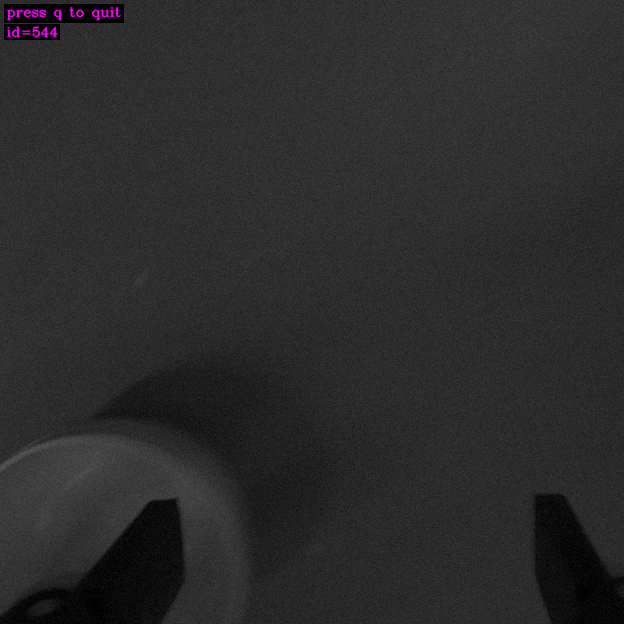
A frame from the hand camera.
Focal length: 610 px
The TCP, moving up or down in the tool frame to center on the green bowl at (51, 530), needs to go 77 millimetres down.
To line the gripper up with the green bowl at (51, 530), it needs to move 161 millimetres left.
